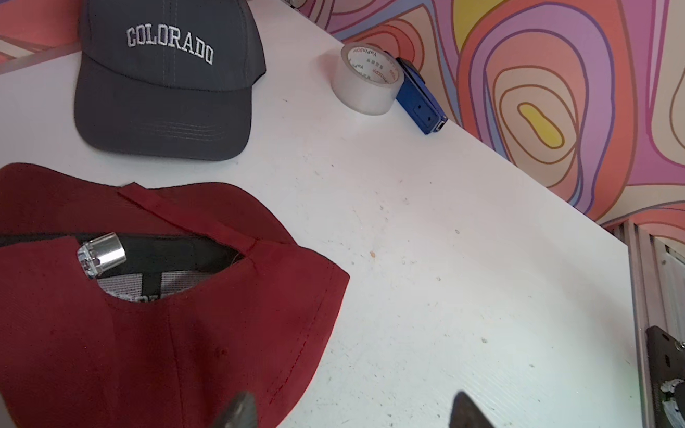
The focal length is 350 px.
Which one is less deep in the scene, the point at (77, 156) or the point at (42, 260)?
the point at (42, 260)
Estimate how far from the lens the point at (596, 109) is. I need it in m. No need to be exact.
0.53m
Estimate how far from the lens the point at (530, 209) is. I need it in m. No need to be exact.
0.50m
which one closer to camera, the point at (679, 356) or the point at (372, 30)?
the point at (679, 356)
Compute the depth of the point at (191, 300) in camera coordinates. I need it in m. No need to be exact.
0.23m
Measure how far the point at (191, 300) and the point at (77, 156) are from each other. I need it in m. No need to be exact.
0.20m
